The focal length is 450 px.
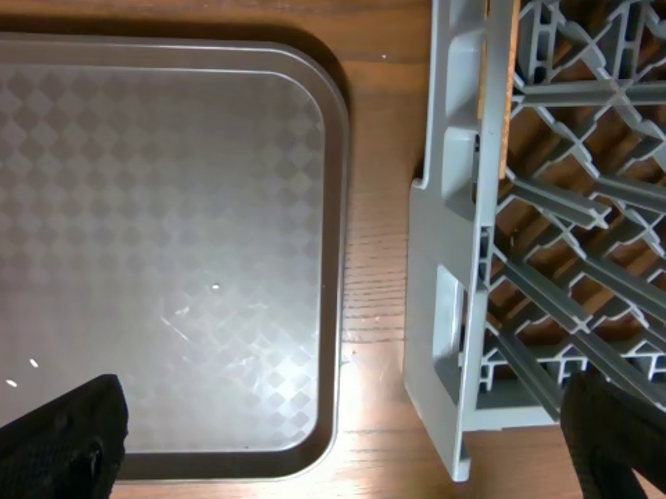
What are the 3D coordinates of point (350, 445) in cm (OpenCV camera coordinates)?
(1.4, 15.3, 35.1)

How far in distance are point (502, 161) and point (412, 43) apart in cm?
11.9

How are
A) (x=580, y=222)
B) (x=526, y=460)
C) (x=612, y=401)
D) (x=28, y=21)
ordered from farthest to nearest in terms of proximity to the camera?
(x=526, y=460)
(x=28, y=21)
(x=580, y=222)
(x=612, y=401)

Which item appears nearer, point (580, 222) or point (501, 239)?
point (580, 222)

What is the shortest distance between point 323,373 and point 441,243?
145 millimetres

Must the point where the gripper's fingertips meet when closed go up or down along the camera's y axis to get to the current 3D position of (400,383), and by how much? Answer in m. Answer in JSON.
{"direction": "down", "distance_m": 0.066}

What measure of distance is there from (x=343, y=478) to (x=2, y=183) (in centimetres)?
32.0

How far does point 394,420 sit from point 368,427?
0.02m

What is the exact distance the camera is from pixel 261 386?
32.7 centimetres

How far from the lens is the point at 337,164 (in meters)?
0.28

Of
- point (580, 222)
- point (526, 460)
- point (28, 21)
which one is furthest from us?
point (526, 460)

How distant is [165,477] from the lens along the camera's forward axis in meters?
0.34

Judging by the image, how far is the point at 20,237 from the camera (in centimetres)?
28.3

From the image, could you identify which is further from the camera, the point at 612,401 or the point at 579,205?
the point at 579,205

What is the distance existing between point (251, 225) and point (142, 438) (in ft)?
0.62

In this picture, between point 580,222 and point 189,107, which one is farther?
point 189,107

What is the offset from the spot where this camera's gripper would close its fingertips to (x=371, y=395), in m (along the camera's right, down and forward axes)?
(0.029, 0.075, 0.243)

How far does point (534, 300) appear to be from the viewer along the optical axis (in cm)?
25.2

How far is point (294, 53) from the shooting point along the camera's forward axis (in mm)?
256

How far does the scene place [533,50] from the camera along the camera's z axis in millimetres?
246

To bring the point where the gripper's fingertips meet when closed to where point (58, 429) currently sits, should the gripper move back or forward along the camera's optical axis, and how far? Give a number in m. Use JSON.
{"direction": "back", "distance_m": 0.021}

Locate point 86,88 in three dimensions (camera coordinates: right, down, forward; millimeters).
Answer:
(-142, -94, 258)

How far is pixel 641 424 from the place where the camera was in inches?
2.81

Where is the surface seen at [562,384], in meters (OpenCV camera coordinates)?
(0.163, 0.096, 0.317)

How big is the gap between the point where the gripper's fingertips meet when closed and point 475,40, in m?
0.17

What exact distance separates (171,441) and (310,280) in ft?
0.55

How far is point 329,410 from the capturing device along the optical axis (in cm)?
33.5
